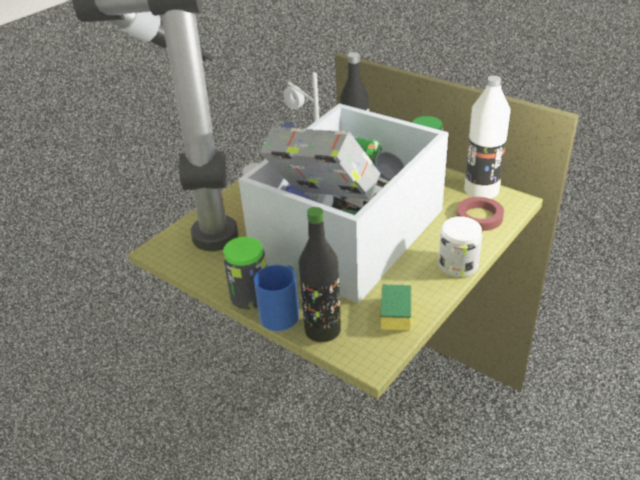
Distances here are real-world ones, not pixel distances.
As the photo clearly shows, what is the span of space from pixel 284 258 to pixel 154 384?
1137mm

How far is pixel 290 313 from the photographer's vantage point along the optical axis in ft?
4.605

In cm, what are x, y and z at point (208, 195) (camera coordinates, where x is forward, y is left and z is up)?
(156.5, 25.5, 10.2)

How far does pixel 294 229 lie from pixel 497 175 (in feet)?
1.907

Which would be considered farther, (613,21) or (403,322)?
(613,21)

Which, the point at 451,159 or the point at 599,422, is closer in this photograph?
the point at 451,159

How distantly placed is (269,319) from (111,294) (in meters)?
1.614

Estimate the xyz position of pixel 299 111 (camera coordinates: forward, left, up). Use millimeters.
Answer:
(4016, 120, 753)

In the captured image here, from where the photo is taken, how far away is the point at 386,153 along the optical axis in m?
1.648

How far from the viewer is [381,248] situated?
4.869 feet

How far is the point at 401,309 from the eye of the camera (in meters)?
1.395

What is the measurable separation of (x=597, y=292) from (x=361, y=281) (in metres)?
1.606

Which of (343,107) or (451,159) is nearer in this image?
(343,107)

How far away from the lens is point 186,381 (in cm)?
244.2

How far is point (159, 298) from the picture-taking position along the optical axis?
2.794 m

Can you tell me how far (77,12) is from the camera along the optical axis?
4.827 ft

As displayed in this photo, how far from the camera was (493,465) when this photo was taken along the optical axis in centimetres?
211.7
